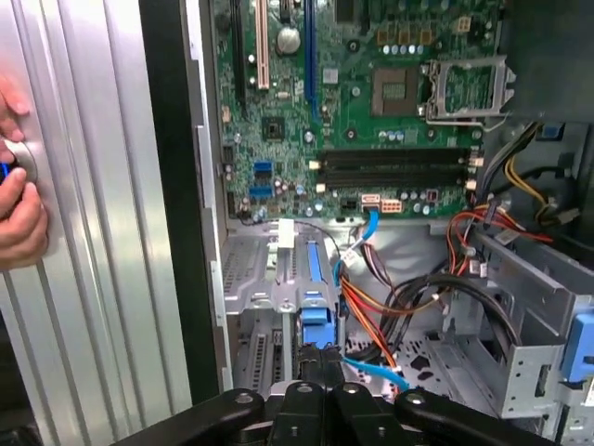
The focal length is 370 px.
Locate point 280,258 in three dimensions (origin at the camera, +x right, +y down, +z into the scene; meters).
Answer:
(-0.014, 0.027, 0.315)

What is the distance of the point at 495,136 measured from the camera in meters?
0.352

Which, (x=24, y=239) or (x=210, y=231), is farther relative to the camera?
(x=24, y=239)

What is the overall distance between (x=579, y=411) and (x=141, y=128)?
433 mm

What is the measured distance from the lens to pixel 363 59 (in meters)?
0.322

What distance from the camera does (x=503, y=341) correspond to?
0.290 meters

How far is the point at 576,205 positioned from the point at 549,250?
8.3 cm

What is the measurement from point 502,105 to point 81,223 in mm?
423

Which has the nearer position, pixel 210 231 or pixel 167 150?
pixel 167 150

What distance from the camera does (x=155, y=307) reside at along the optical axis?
419 mm

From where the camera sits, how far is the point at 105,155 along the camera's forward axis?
363 millimetres

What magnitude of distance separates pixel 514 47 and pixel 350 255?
22.2cm

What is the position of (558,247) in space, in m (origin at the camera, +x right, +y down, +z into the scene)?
(0.239, 0.018, 0.332)

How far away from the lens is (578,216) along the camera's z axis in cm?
36.4

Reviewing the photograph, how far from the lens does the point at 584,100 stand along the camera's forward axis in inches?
9.21

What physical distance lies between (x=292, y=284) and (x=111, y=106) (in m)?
0.249

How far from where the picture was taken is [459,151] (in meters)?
0.341

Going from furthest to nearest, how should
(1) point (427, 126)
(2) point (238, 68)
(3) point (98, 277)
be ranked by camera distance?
(3) point (98, 277), (1) point (427, 126), (2) point (238, 68)

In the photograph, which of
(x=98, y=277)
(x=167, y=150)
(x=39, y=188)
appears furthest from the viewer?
(x=98, y=277)

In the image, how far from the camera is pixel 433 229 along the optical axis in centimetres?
37.7

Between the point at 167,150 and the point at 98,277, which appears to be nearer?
the point at 167,150

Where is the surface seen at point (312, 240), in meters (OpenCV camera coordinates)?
(0.015, 0.013, 0.365)

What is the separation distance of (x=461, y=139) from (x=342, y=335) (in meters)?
0.218
